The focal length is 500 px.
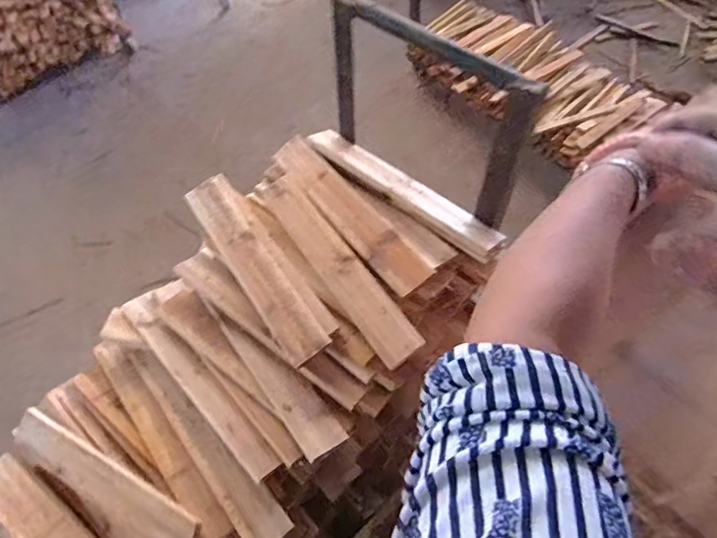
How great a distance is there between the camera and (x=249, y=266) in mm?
1062

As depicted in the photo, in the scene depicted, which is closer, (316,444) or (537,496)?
(537,496)

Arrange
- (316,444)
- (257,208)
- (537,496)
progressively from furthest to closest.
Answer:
(257,208) → (316,444) → (537,496)

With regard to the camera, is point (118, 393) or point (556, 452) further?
point (118, 393)

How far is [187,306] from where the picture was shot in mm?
1096

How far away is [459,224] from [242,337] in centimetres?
51.7

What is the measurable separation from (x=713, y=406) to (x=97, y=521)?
108.8 centimetres

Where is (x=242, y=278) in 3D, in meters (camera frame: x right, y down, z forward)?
(-0.249, 0.020, 1.054)

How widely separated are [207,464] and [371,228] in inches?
22.61

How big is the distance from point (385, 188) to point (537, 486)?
0.939m

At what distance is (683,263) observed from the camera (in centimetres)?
26.2

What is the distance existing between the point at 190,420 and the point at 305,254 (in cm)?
42.0

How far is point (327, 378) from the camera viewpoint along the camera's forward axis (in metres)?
0.981

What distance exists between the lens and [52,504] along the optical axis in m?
1.001

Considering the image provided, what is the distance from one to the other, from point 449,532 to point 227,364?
904 millimetres

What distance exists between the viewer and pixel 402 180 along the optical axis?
113.3 cm

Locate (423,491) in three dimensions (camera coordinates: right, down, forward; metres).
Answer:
(0.027, 0.094, 0.212)

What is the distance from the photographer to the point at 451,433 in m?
0.233

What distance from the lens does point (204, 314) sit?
109.1 cm

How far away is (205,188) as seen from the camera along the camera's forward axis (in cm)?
116.0

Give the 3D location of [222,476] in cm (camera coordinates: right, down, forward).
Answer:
(-26.4, 39.9, 95.1)

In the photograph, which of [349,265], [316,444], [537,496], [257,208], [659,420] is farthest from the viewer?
[257,208]

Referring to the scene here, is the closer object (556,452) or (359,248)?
(556,452)
